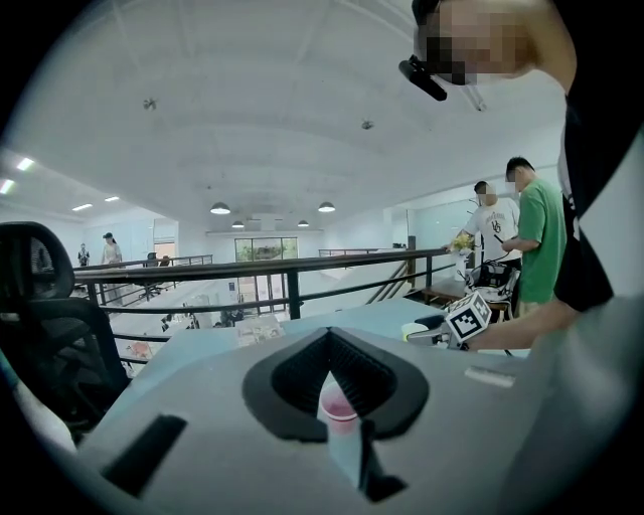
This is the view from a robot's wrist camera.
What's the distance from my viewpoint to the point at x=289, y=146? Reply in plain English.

It's about 319 centimeters away.

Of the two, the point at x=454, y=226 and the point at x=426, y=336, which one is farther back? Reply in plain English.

It would be the point at x=454, y=226.

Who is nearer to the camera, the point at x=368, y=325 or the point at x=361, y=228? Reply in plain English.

Pretty sure it's the point at x=368, y=325.

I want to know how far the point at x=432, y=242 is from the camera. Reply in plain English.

Roughly 433 centimeters from the viewpoint.

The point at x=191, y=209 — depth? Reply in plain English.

411 centimeters.

